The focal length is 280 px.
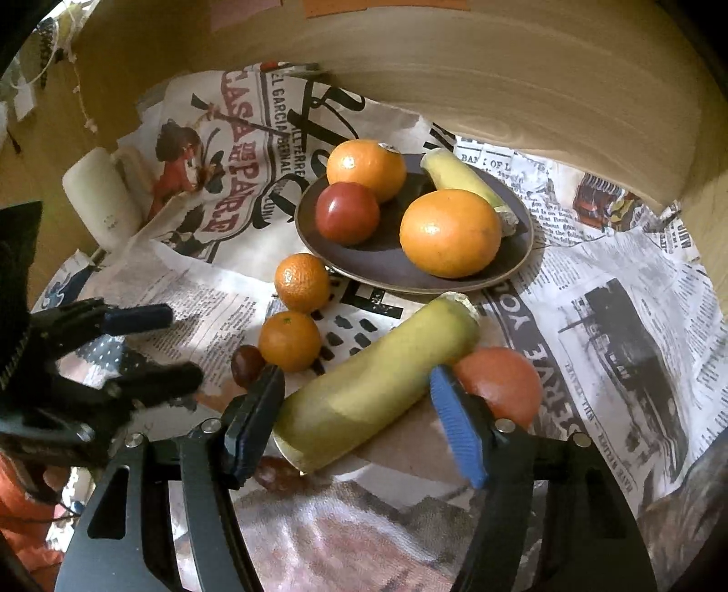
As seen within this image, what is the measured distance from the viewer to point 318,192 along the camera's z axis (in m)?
0.24

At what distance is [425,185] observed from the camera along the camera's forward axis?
25.1 cm

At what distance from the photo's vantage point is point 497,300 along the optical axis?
16.9 centimetres

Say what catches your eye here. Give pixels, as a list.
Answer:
- plain tan wall [501,59]

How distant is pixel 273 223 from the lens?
24.3cm

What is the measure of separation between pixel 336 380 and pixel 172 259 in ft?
0.71

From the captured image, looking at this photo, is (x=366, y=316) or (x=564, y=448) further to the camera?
(x=366, y=316)

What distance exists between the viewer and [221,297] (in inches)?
7.76

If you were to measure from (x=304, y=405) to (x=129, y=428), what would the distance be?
130 millimetres

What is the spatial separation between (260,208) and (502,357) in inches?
9.91

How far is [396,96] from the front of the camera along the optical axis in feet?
0.92

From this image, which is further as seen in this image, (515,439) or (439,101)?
(439,101)

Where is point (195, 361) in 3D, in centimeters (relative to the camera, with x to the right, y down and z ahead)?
(-10.4, 3.9, 15.9)

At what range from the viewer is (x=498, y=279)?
157 millimetres

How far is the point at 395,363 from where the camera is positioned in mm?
118

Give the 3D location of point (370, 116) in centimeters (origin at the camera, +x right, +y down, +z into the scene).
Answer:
(1.5, -20.1, 25.9)

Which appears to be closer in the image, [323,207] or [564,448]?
[564,448]

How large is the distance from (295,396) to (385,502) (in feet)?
0.21
